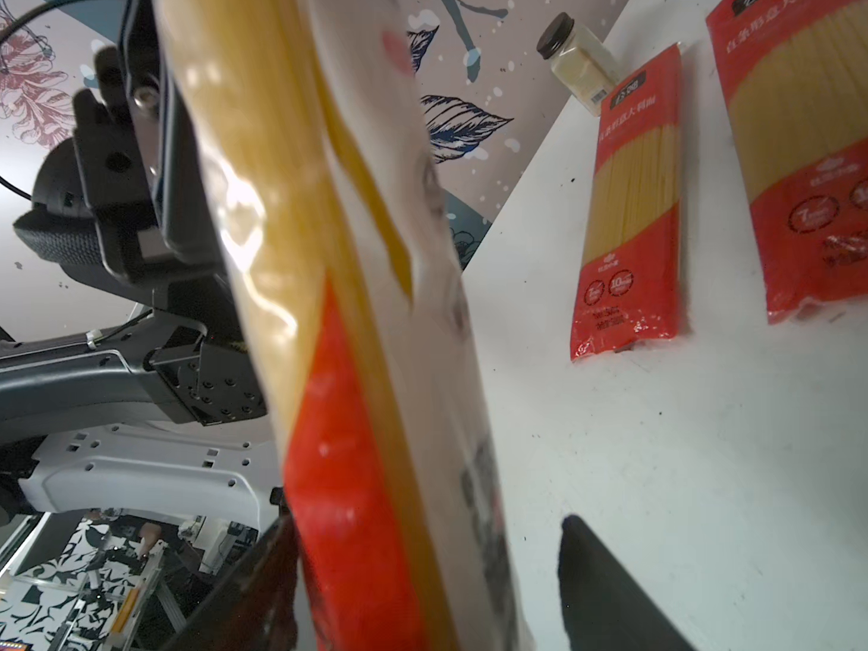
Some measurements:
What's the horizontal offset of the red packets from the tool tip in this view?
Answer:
Right: 17.3 centimetres.
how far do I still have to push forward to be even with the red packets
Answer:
26.7 centimetres.
